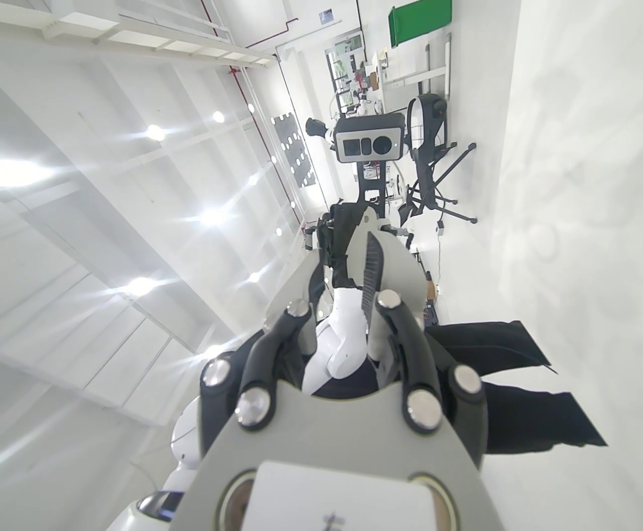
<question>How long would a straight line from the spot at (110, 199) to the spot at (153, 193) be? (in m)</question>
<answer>0.609 metres</answer>
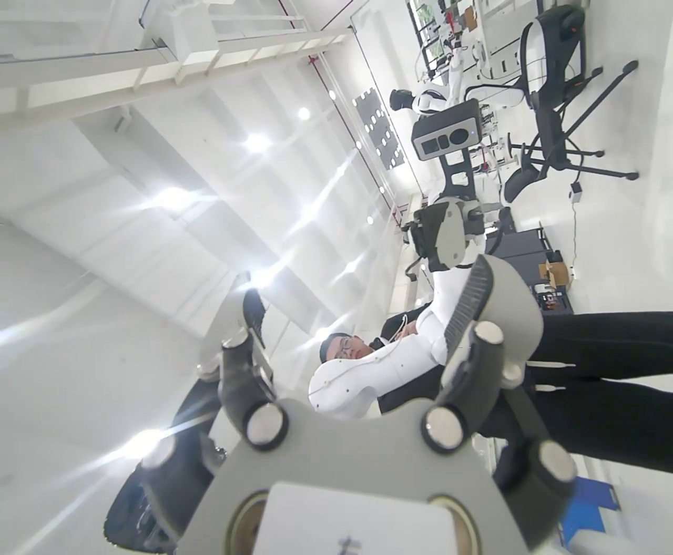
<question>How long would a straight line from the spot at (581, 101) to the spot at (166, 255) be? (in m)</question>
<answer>5.019 metres</answer>
